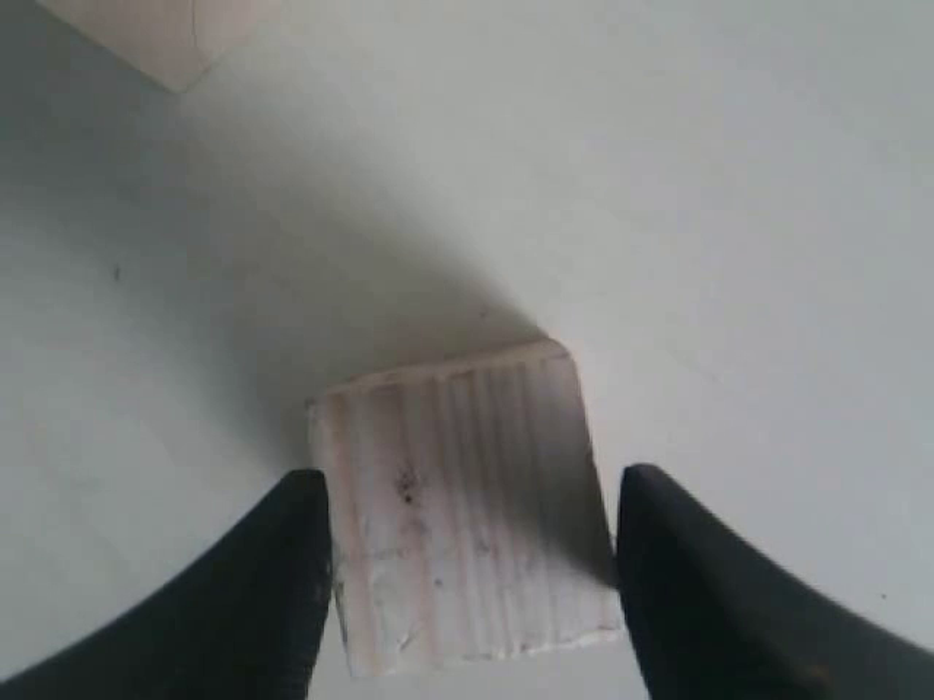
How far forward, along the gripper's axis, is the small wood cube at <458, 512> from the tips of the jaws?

0.3 inches from the fingertips.

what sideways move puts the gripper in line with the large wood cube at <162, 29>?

Should be 2.6 inches to the left.

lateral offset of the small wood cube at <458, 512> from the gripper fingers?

Roughly 0.1 inches to the left.

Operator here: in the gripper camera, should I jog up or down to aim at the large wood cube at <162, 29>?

Up in the wrist-cam view.

